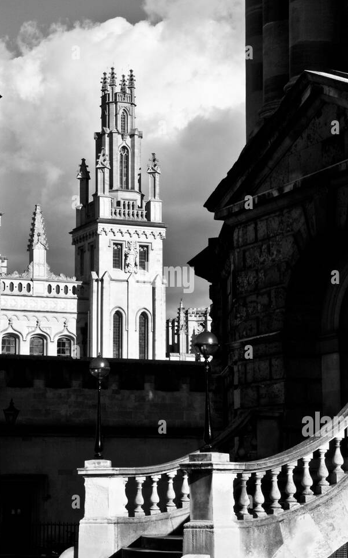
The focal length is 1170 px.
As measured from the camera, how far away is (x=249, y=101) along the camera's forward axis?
25591mm

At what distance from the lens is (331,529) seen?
1603 cm

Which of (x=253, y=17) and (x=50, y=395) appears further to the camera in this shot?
(x=50, y=395)

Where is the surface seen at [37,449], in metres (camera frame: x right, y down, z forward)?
(-4.28, 5.36, 36.67)

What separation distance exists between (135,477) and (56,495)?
18.5m

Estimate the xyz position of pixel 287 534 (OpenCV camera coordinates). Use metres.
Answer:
(1.53, 3.44, 15.72)

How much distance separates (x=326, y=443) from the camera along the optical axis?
1622 centimetres

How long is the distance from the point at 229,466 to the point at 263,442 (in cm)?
434

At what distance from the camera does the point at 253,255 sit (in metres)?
20.8

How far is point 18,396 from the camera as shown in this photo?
36821 mm

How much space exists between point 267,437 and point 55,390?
17.9 meters

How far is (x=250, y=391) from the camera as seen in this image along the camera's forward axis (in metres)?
20.7

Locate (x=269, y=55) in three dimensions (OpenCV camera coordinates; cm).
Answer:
(191, -445, 2343)

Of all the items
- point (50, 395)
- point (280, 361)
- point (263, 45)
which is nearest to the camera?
point (280, 361)

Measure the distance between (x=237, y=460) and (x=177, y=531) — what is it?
2.88m

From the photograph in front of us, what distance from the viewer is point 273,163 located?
2049 cm

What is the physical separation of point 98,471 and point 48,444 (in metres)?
18.2

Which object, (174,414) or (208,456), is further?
(174,414)

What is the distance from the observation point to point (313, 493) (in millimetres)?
16301

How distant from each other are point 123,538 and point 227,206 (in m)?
6.39

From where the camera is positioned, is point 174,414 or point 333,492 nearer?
point 333,492

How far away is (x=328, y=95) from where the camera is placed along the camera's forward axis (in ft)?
62.5

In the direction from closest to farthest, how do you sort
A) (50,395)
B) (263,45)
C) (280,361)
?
(280,361) → (263,45) → (50,395)
